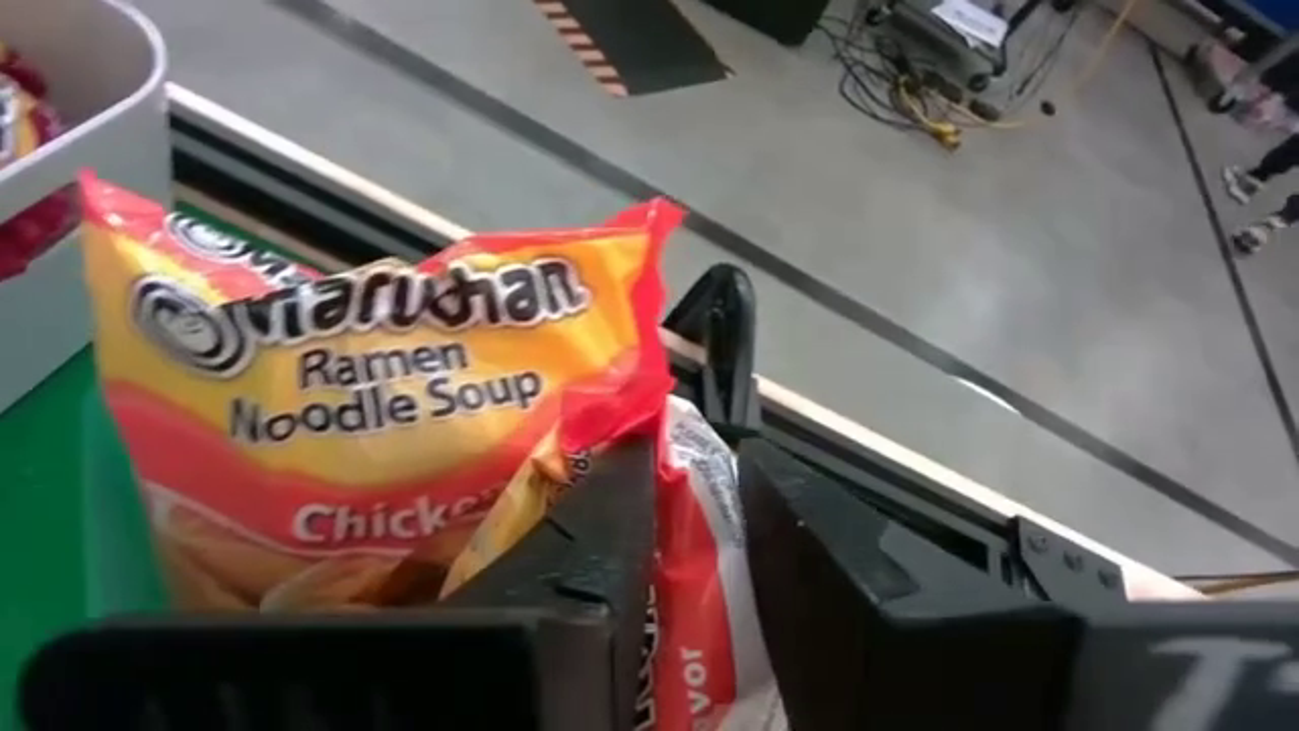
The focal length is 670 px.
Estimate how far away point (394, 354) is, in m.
0.089
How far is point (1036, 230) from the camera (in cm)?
212.1
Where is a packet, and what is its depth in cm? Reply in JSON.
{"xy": [335, 405], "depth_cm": 8.7}
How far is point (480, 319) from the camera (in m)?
0.092
